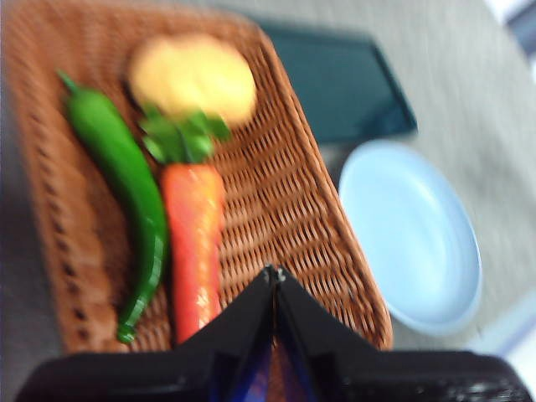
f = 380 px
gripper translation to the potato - 0.055 metres left, then 0.060 metres up, then 0.161 metres forward
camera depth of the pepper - 0.241 metres
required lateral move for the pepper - Left
